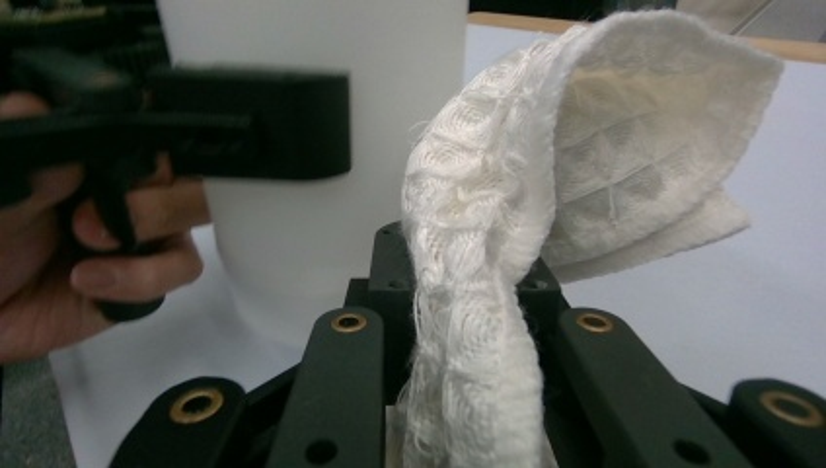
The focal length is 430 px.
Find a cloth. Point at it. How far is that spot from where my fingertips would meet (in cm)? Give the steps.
Where the fingertips would meet: at (445, 258), depth ≈ 11.2 cm
Cloth: at (505, 205), depth ≈ 8.1 cm
Ahead = object depth - fingertip depth = 8.1 - 11.2 = -3.1 cm
Right of the fingertips ≈ 0.9 cm
Down from the fingertips ≈ -1.2 cm
Total distance = sqrt(ahead^2 + right^2 + down^2) = sqrt((-3.1)^2 + 0.9^2 + (-1.2)^2) = 3.4 cm
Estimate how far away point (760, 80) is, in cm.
9.6
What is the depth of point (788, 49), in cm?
35.6
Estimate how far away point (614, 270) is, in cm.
13.7
